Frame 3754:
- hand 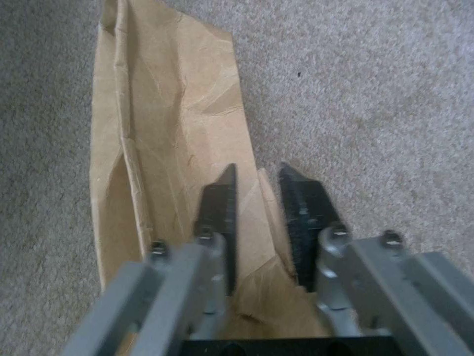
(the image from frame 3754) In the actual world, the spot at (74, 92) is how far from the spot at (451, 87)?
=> About 28.3 cm.
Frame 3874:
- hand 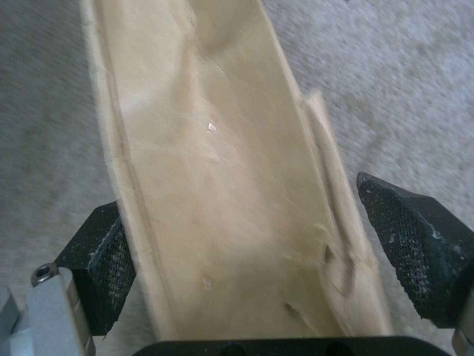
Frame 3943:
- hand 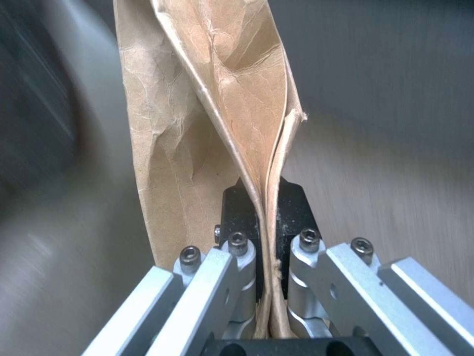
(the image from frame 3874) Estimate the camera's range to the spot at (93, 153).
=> About 13.6 cm.
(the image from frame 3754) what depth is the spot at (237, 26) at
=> About 19.0 cm.
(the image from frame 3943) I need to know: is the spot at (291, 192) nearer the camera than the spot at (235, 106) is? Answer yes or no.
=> Yes.
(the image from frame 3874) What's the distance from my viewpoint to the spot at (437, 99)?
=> About 14.2 cm.
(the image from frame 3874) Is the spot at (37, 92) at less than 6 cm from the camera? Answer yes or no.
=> No.
